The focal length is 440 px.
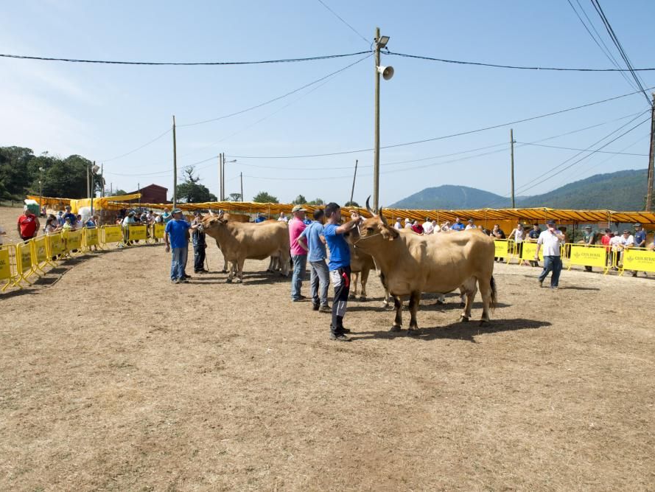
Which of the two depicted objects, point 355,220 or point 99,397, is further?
point 355,220

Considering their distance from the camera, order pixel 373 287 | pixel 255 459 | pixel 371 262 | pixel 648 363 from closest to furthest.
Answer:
pixel 255 459 < pixel 648 363 < pixel 371 262 < pixel 373 287

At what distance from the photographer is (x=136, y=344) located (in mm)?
6549

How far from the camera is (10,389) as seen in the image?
15.8 feet

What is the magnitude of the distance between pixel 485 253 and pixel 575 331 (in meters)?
2.06

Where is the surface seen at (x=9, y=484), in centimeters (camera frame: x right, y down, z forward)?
(-233, 175, 321)

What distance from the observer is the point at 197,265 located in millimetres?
14014

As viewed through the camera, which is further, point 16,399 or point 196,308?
point 196,308

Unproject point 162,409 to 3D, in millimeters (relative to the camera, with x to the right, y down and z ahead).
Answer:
(-1675, 1652, 4466)

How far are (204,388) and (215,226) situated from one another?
749 cm

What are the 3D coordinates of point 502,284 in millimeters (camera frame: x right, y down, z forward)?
(5204, 1140, 13241)

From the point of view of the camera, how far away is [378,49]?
13379 millimetres

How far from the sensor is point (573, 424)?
14.3 feet

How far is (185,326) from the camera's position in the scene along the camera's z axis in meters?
7.65

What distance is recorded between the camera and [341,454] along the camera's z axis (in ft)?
12.3

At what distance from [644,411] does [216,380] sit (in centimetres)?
468

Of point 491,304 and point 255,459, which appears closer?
point 255,459

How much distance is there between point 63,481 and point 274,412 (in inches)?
73.2

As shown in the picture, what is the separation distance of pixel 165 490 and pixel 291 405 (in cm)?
163

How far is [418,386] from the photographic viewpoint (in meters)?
5.20

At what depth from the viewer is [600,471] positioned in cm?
359

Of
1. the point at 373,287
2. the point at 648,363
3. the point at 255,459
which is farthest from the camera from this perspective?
the point at 373,287

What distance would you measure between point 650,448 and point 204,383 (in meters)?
4.45
